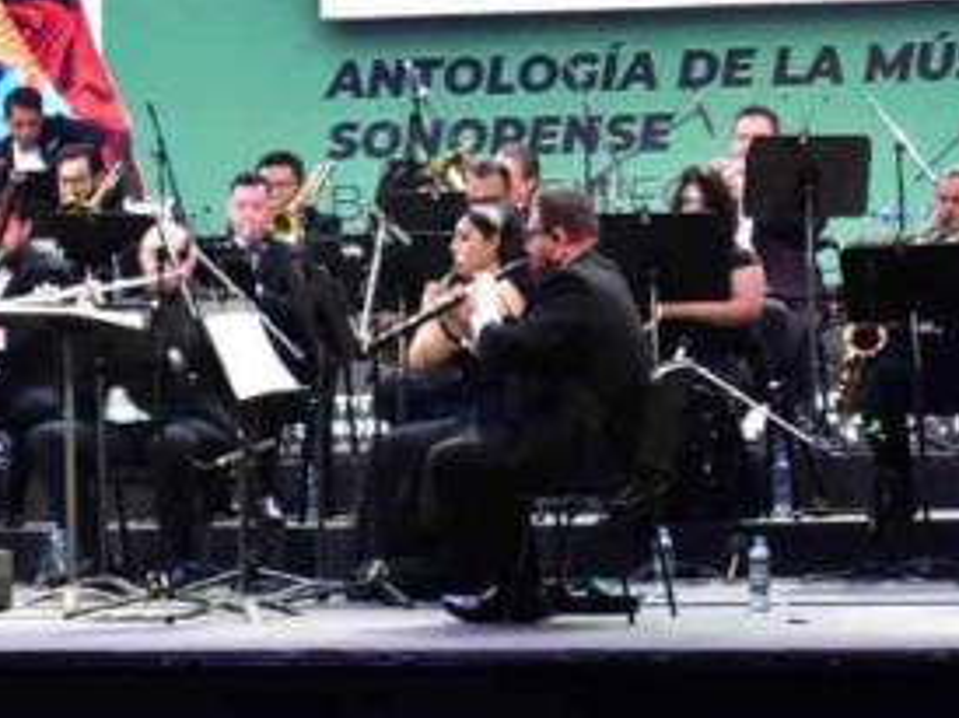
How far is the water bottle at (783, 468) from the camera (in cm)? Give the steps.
Opposite edges: (778, 431), (783, 518)
True size ≈ 36.8 cm
Apparent size = √((783 − 778)² + (518 − 431)²) = 87 px
Focal length ≈ 3930 px
Distance = focal length × true size ÷ apparent size = 3930 × 36.8 ÷ 87 = 1662.3 cm
